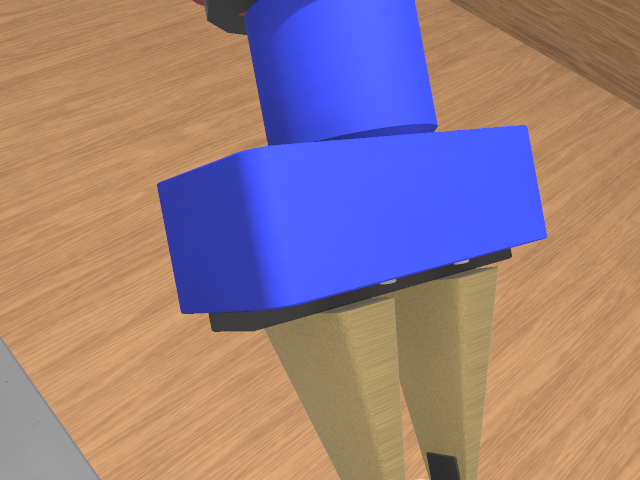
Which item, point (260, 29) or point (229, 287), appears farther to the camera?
point (260, 29)

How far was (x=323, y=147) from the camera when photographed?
0.186m

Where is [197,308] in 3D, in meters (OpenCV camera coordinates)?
(-0.036, 0.020, 0.204)

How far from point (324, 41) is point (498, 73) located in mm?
2047

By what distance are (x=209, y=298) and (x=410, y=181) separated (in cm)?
6.7

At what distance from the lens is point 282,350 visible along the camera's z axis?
0.731 ft

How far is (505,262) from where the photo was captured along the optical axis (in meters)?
1.641

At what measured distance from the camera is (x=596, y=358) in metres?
1.520

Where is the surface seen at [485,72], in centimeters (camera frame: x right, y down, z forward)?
(49.9, -50.5, 211.6)

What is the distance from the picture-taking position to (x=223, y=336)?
135.6cm

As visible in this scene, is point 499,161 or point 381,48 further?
point 499,161

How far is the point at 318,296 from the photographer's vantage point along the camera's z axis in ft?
0.590

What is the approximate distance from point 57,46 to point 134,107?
11.19 inches

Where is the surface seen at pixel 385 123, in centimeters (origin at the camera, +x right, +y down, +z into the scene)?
(1.9, -3.4, 20.6)

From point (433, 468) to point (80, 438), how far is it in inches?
41.71

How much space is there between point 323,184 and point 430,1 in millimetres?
2285

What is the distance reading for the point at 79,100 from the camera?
1.671m

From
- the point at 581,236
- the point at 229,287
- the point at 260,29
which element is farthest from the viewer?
the point at 581,236

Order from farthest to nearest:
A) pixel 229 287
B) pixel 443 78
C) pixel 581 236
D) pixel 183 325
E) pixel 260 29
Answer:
1. pixel 443 78
2. pixel 581 236
3. pixel 183 325
4. pixel 260 29
5. pixel 229 287

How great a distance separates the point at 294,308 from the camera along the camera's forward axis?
0.647 feet

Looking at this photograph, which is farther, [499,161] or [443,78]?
[443,78]

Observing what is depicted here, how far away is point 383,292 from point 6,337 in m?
1.202

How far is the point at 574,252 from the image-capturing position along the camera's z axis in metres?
1.712
